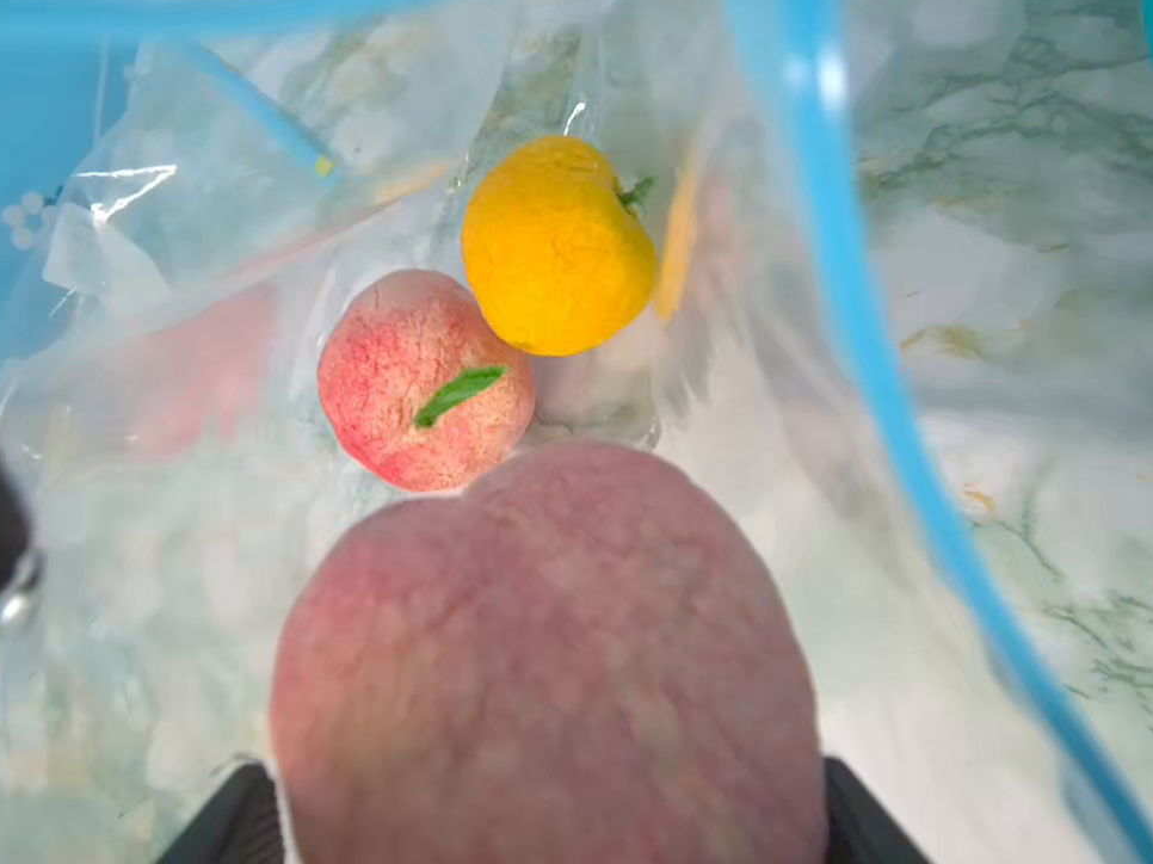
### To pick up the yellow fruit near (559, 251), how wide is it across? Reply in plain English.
Somewhere near 5.6 cm.

